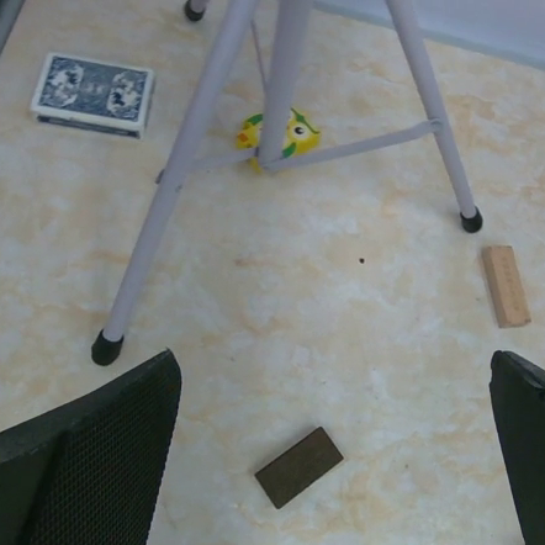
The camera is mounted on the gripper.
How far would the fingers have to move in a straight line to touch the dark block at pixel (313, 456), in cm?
26.3 cm.
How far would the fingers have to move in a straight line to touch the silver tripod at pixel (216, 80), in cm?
19.3 cm.
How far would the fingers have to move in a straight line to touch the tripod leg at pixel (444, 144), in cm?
29.7 cm.
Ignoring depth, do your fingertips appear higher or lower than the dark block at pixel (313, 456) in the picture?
Higher.
